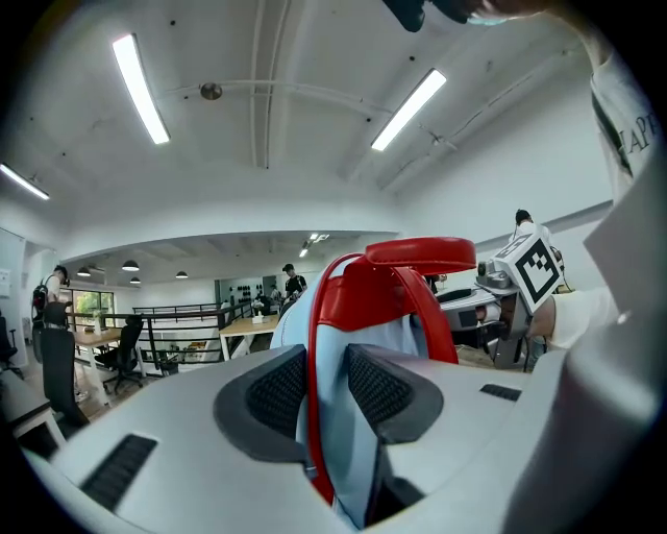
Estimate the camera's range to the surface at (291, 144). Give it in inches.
86.8 inches
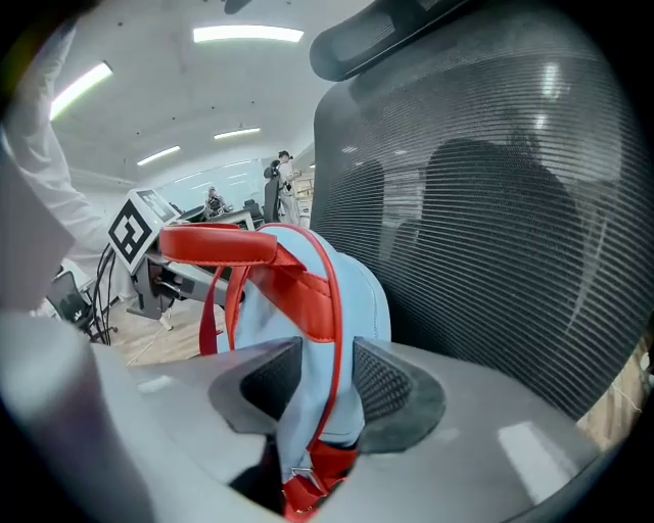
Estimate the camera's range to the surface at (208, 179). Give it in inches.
155.0 inches
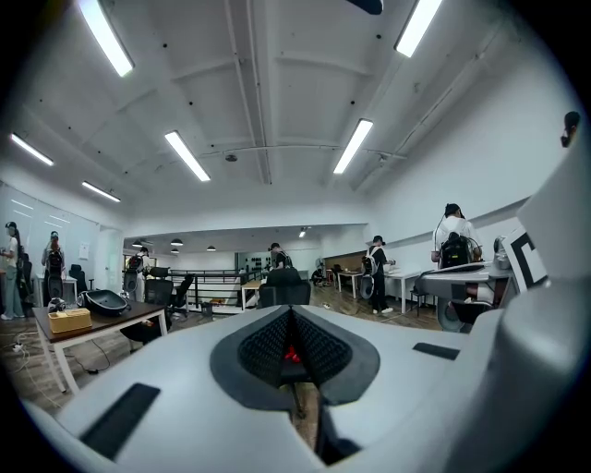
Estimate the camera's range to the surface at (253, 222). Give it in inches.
137.9 inches
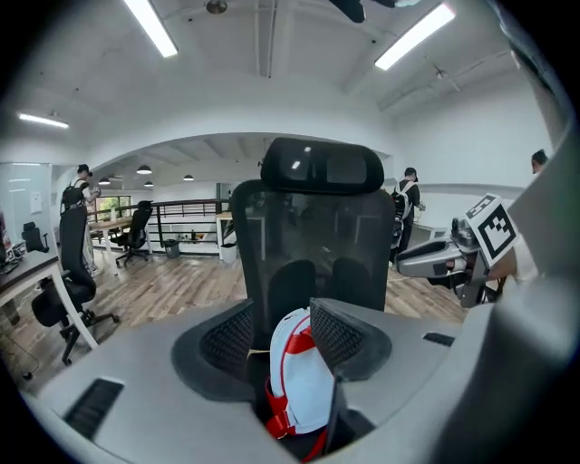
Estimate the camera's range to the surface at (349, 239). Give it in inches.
15.7 inches
